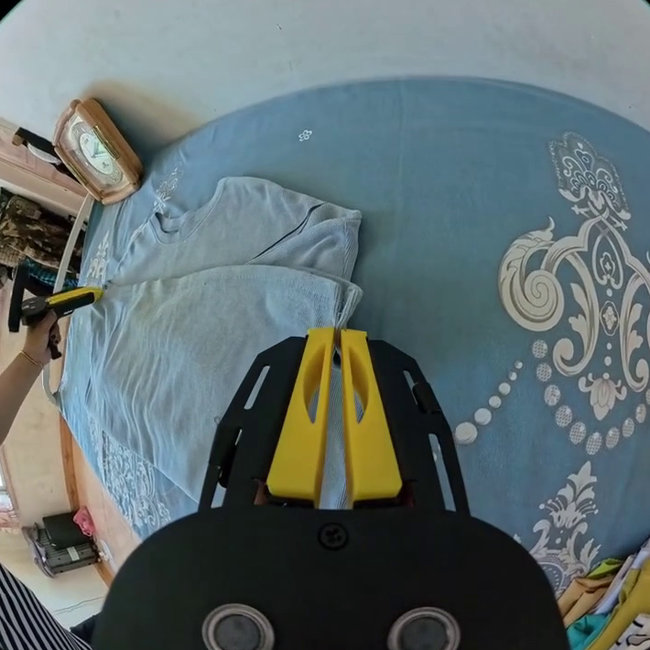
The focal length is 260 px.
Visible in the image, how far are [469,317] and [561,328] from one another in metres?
0.107

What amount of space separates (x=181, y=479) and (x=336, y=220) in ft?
1.463

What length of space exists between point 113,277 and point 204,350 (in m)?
0.544

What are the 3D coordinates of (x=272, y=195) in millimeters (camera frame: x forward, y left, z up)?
(356, 80, 194)

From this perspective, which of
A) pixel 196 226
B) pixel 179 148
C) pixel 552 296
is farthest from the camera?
pixel 179 148

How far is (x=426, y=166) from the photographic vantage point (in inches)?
11.30

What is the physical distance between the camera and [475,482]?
0.686ft

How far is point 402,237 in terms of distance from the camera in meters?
0.290

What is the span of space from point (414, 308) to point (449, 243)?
87 mm

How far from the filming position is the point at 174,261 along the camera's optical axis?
45.7 cm

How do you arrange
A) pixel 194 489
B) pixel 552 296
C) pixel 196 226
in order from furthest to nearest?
pixel 196 226, pixel 194 489, pixel 552 296

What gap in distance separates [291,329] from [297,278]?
0.203ft

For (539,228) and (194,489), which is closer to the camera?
(539,228)

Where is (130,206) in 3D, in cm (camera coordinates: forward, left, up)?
(66.6, 64.7, 39.9)

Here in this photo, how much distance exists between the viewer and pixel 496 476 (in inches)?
7.94

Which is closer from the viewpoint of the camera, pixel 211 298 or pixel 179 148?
pixel 211 298

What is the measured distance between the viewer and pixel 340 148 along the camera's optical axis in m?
0.344

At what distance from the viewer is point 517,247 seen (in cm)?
23.1

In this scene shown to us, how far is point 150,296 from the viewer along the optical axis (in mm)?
463

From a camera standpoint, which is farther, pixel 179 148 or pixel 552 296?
pixel 179 148

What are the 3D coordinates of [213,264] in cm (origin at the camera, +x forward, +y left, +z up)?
(40.3, 18.6, 10.3)

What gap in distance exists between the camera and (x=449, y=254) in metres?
0.264

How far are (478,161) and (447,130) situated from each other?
7.2 cm
